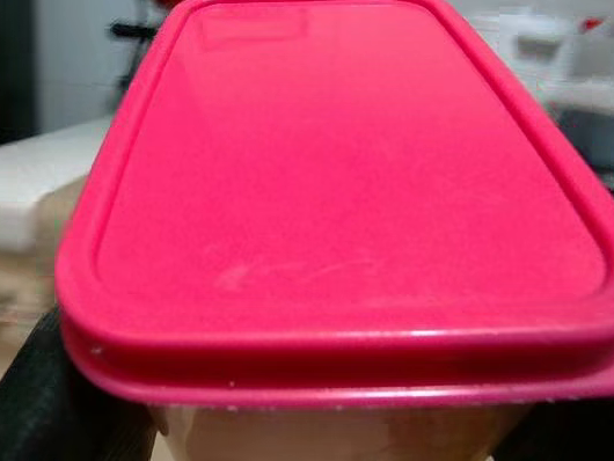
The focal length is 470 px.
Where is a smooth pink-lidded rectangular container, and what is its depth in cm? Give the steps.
Pixel: (348, 195)
Opposite edges: (80, 198), (613, 198)
Apparent size = 613 - 80 = 533 px
Real size ≈ 6.8 cm
Depth = focal length * real size / apparent size = 470 * 6.8 / 533 = 6.0 cm
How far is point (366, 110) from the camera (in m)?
0.073
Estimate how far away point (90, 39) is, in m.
0.885
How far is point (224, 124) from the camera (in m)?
0.070
